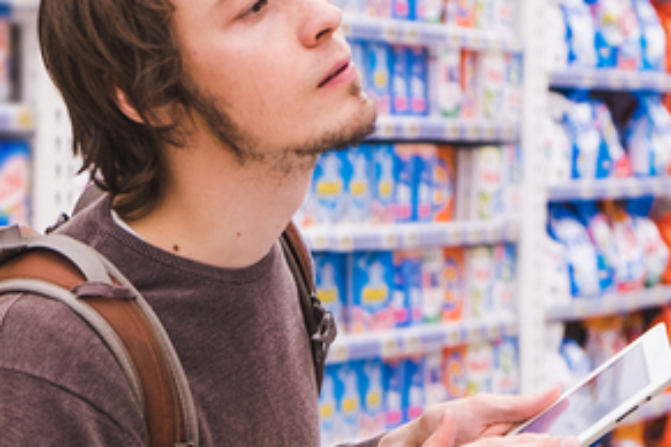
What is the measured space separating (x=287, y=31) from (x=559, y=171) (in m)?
3.20

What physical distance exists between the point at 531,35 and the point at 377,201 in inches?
31.5

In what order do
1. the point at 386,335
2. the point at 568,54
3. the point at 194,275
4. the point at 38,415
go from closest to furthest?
the point at 38,415 < the point at 194,275 < the point at 386,335 < the point at 568,54

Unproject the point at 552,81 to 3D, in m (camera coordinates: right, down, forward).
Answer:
(0.67, -0.44, 4.48)

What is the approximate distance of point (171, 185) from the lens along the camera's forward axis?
4.65 ft

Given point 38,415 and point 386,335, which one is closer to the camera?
point 38,415

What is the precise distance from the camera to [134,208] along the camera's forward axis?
1.42 meters

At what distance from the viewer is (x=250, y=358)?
4.59ft

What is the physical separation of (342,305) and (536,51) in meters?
1.05

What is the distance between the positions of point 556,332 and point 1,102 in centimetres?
214

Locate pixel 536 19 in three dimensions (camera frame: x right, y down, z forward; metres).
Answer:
(0.60, -0.62, 4.37)

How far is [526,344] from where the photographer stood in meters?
4.36

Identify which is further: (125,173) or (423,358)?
(423,358)

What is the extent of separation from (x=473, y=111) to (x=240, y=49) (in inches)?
117

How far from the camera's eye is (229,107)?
1.38m

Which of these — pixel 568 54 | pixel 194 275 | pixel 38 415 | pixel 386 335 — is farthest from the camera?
pixel 568 54

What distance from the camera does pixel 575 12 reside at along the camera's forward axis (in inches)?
180

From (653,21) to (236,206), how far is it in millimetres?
3785

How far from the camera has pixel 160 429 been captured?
1.24 metres

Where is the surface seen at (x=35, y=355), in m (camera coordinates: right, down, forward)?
(-0.26, 0.11, 1.18)

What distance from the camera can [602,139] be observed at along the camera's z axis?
4.77 metres

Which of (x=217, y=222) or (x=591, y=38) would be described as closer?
(x=217, y=222)

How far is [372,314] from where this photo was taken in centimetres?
393
